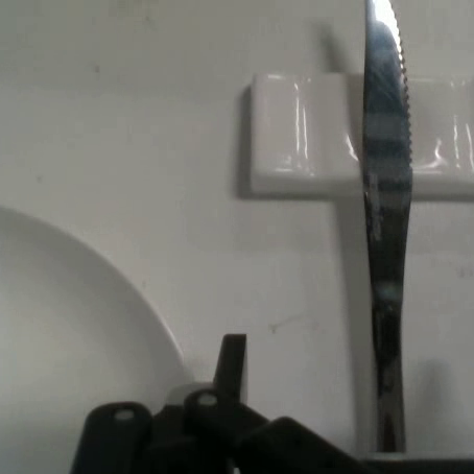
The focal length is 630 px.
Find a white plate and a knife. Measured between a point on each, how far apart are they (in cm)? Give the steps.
White plate: at (45, 336), depth: about 22.2 cm
Knife: at (386, 133), depth: about 22.3 cm
Difference across the image: about 13.9 cm
Depth difference = 22.3 - 22.2 = 0.1 cm
Straight-line distance = sqrt(difference across the image^2 + depth difference^2) = sqrt(13.9^2 + 0.1^2) = 13.9 cm
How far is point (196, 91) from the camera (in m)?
0.24
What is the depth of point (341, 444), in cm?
23.2
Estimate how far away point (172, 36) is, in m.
0.24
